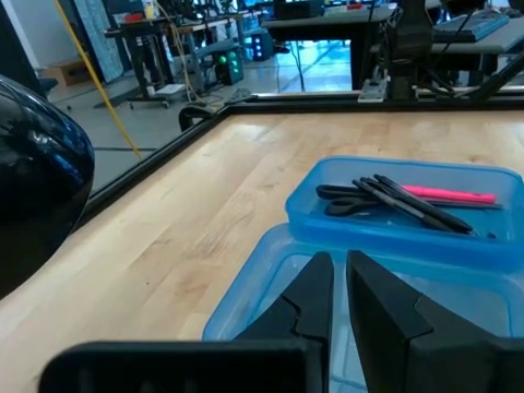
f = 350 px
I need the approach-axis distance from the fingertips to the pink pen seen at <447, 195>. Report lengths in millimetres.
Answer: Still 266 millimetres.
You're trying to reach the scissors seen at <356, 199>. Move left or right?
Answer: That's right.
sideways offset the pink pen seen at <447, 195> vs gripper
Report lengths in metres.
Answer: For the pink pen seen at <447, 195>: 0.147 metres right.
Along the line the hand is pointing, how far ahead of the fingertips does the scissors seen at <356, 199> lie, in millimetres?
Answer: That'd be 270 millimetres.
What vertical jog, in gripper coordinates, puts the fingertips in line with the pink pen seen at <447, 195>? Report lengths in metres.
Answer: The up/down offset of the pink pen seen at <447, 195> from the tool axis, in the gripper's frame, is 0.072 metres down.
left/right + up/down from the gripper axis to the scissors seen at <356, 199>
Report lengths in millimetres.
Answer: In the end effector's frame, pointing the fingers straight at the scissors seen at <356, 199> calls for a shift of 49 millimetres right and 77 millimetres down.
